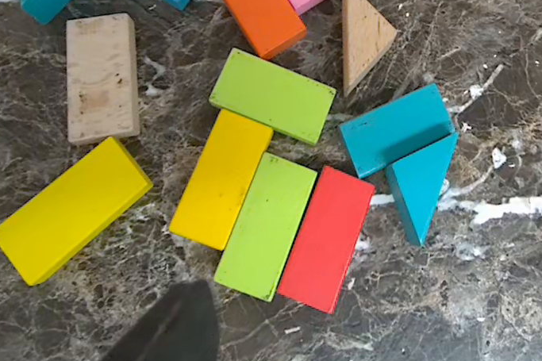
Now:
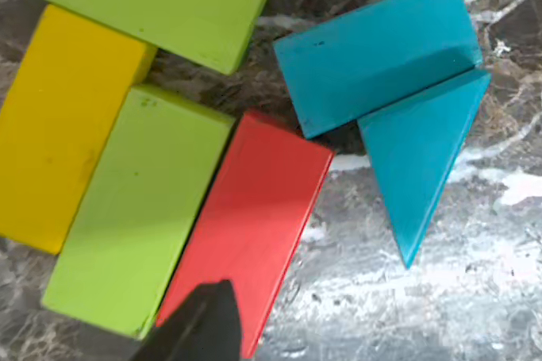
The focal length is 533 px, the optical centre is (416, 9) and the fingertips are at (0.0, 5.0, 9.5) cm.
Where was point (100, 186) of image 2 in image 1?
[247, 209]
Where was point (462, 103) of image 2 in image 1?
[445, 149]
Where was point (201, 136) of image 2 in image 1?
[302, 179]
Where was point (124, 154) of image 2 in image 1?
[260, 189]
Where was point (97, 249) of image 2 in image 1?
[244, 247]
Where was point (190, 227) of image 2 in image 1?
[295, 234]
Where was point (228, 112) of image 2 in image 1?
[313, 168]
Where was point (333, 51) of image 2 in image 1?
[372, 128]
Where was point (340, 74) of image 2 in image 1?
[376, 142]
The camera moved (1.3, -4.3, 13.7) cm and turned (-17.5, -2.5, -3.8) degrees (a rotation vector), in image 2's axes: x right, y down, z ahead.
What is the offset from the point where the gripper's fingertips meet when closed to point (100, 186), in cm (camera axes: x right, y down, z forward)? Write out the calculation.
Same point in image 1: (247, 209)
Lens distortion: small
Corrected for the turn = (247, 209) rotated by (17.5, 2.5, 3.8) degrees = (275, 26)
Parallax in x = 275 - 100 = 175 px
Pixels from centre = 275 - 416 = -141 px
Depth = (focal length × move right - pixels from centre × move ahead) / parallax = (533 × 1.3 - (-141) × 13.7) / 175 = (692.9 - (-1931.7)) / 175 = 2624.6 / 175 = 15.0 cm
Right of the camera ≈ -8.9 cm
Down from the camera ≈ 4.7 cm
From the fingertips = (right, down, depth) - fingertips = (-8.9, 4.7, 15.0) - (0.0, 5.0, 9.5) = (-8.9, -0.3, 5.5) cm
If I closed now, would that point be between the fingertips? no
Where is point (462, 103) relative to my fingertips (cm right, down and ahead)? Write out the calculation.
Same point in image 1: (445, 149)
Lens distortion: small, but non-square pixels can throw off triangulation
Depth by eye ≈ 15.4 cm
Right of the camera = (x - centre x) × depth / focal length = (462 - 416) × 15.4 / 533 = 1.3 cm
Down from the camera = (y - centre y) × depth / focal length = (103 - 9) × 15.4 / 533 = 2.7 cm
From the fingertips = (right, down, depth) - fingertips = (1.3, 2.7, 15.4) - (0.0, 5.0, 9.5) = (1.3, -2.3, 5.9) cm
If I closed now, would that point be between the fingertips? no
